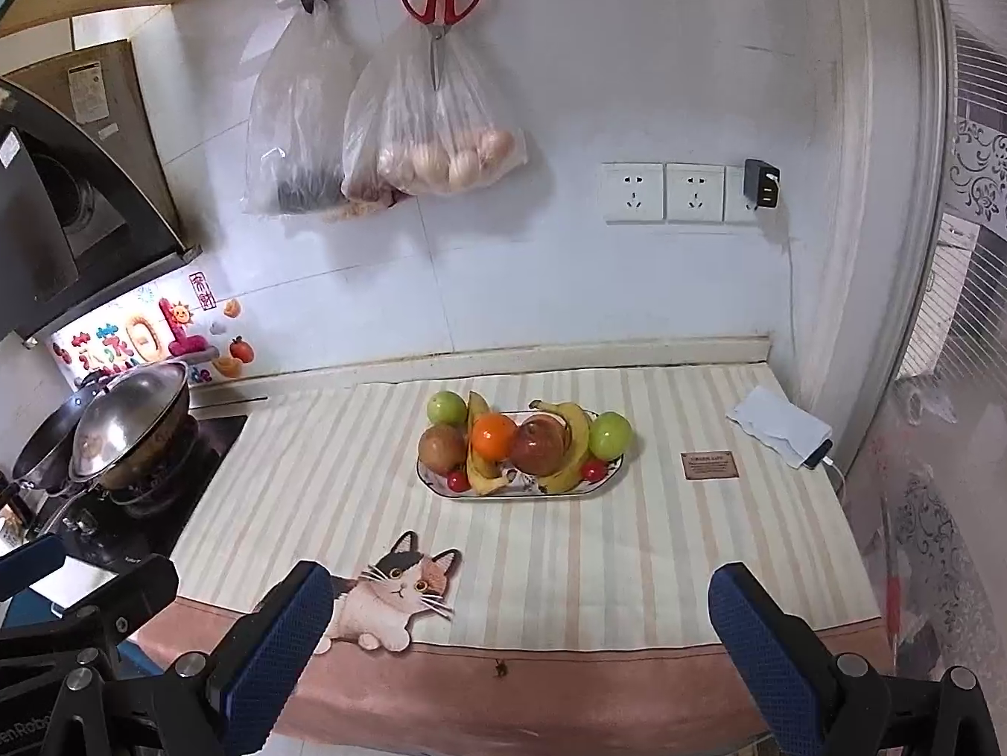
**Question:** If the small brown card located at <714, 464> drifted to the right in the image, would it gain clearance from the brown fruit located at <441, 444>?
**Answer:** yes

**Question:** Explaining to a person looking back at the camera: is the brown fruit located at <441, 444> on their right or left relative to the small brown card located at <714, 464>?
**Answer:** right

